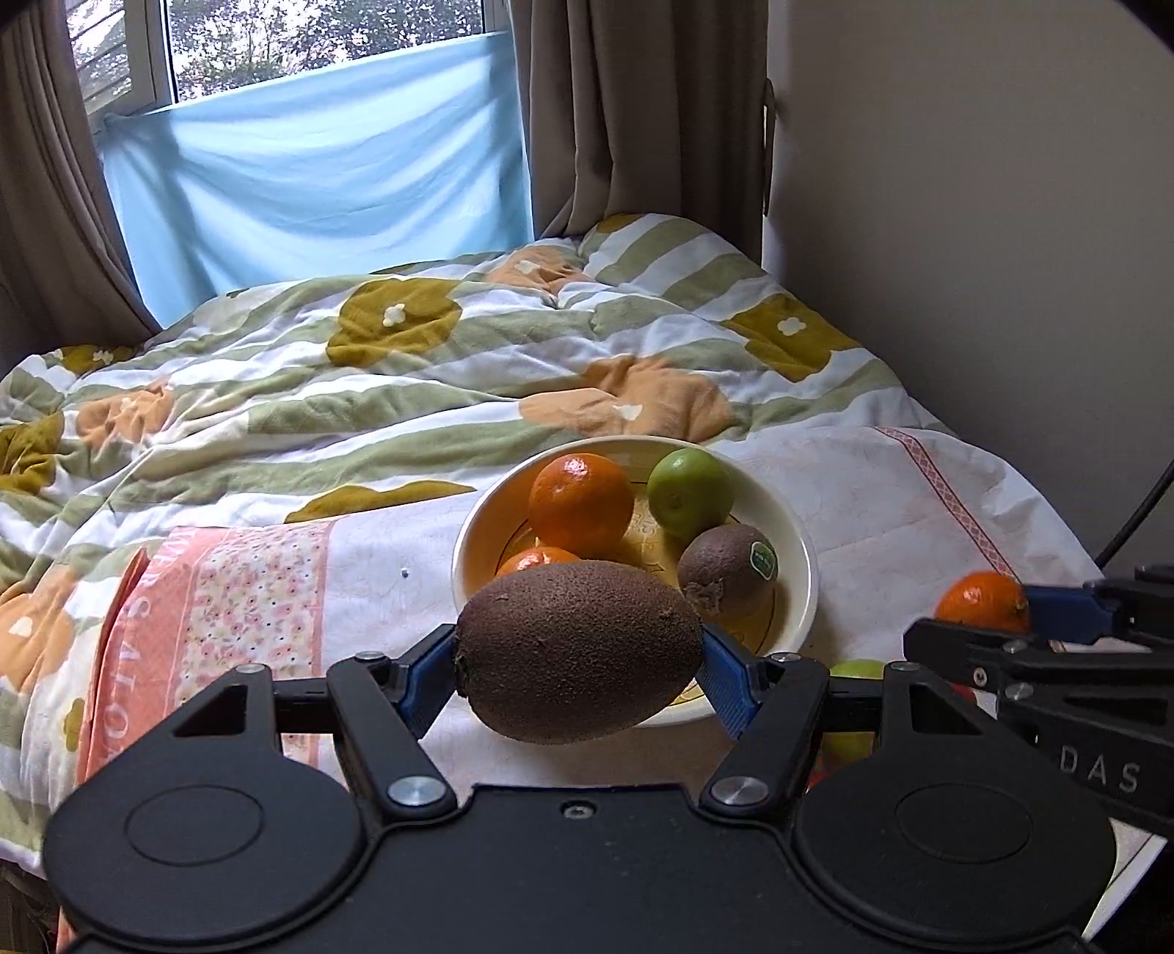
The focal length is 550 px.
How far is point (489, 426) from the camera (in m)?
0.693
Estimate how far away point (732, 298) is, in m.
0.958
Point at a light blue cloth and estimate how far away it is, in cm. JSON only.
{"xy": [385, 160], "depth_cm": 114.1}
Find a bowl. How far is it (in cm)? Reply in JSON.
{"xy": [495, 531], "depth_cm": 32.4}
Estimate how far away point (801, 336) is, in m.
0.826
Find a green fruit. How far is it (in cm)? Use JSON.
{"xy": [690, 488], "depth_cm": 30.6}
